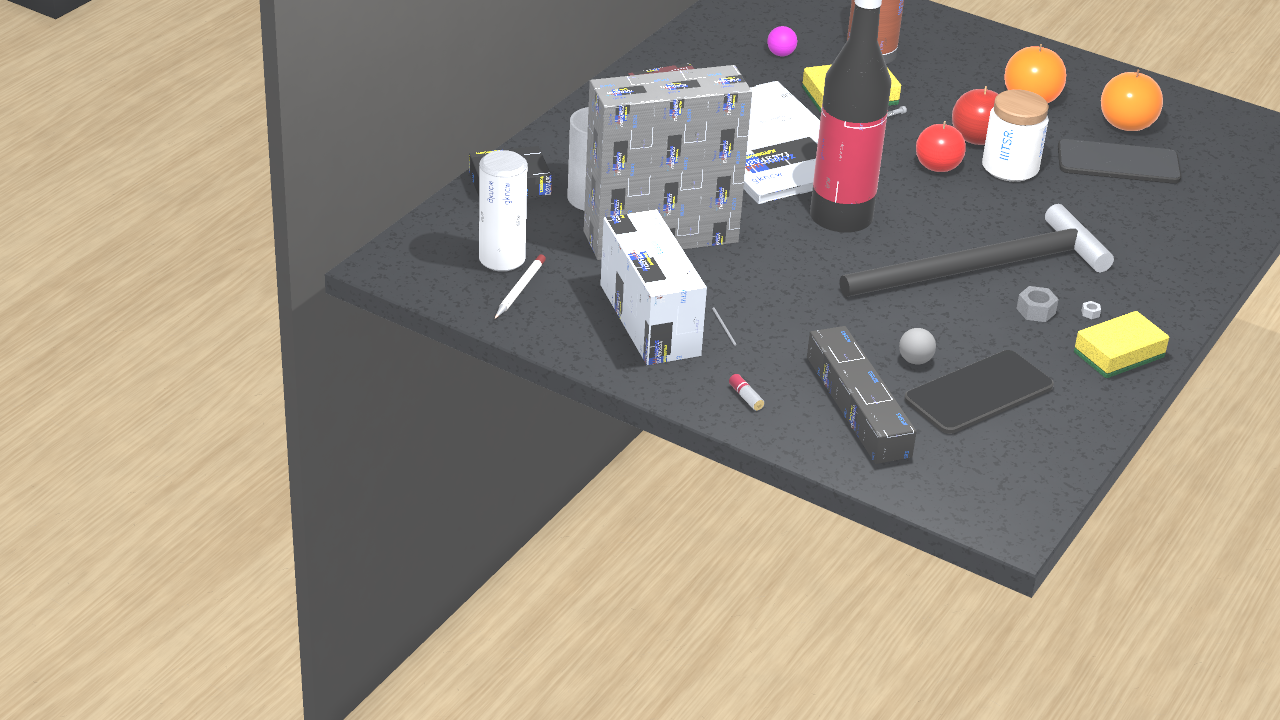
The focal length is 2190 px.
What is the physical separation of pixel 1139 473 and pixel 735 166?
4.236 feet

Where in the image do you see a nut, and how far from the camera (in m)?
[1091,310], 2.475 m

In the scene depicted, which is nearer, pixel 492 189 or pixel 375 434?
pixel 492 189

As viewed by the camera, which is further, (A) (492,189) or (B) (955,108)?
(B) (955,108)

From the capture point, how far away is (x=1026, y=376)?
2.373m

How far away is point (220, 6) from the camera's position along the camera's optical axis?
460.3 cm

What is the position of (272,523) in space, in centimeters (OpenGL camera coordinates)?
(-55.6, -24.7, -331.6)

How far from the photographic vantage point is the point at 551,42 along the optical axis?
2825 millimetres

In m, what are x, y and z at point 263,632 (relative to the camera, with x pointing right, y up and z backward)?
(-0.538, -0.389, -3.130)

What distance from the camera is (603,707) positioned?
3.045 metres

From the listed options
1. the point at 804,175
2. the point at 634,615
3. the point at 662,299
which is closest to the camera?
the point at 662,299

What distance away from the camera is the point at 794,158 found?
2.700m

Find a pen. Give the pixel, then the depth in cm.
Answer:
[521,284], 246.3 cm

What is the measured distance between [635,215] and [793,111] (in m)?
0.437

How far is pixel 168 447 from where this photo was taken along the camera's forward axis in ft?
11.309

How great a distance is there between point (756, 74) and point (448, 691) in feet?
3.125

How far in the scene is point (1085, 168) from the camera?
2723 mm

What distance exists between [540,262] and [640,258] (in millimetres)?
176

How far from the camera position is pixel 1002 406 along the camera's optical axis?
2.329 metres
